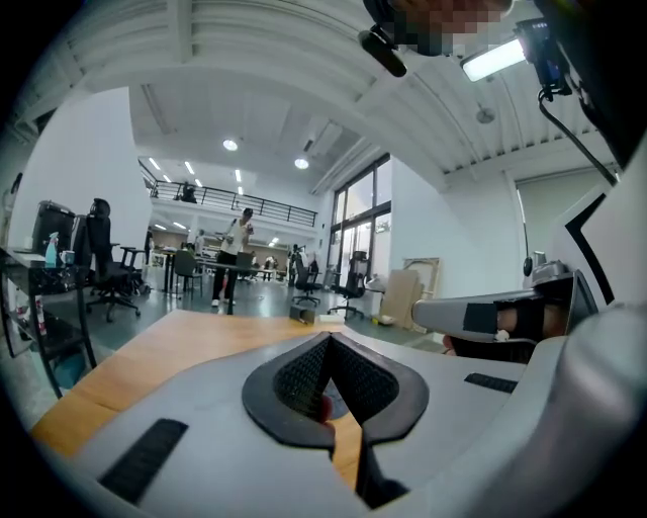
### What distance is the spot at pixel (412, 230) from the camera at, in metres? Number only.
2.729

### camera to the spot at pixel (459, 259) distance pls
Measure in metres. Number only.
1.909

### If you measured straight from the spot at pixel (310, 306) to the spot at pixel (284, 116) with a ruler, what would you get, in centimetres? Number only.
557.4

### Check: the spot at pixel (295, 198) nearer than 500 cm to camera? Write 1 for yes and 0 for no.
0

